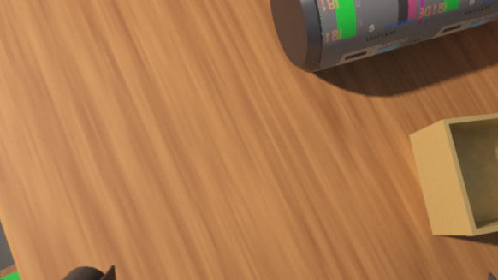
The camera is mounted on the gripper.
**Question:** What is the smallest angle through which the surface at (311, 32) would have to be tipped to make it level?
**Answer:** 60°.

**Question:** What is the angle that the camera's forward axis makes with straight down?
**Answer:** 13°.

